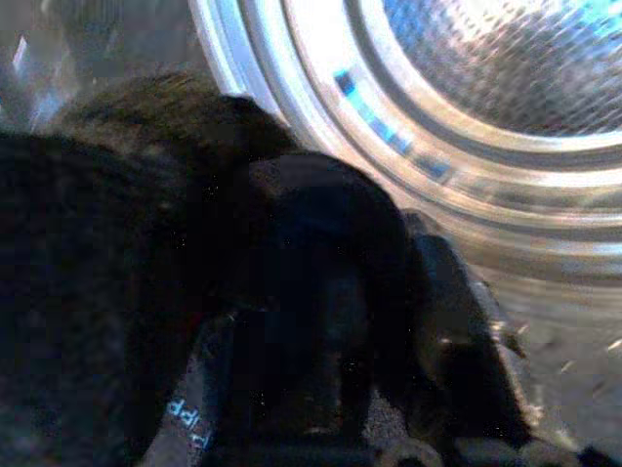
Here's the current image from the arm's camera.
(1) How far is the shiny perforated drum wall at <486, 87> from me, looking through this camera, in inches? Digits only.
Solution: 15.0
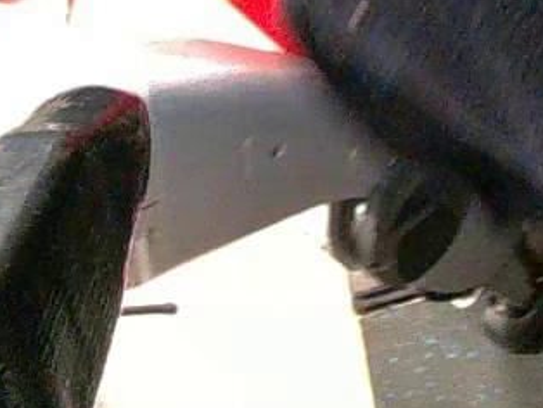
(2) How far is the point at <114, 289> from me, looking through this camera, in inches? Digits only.
Solution: 3.4
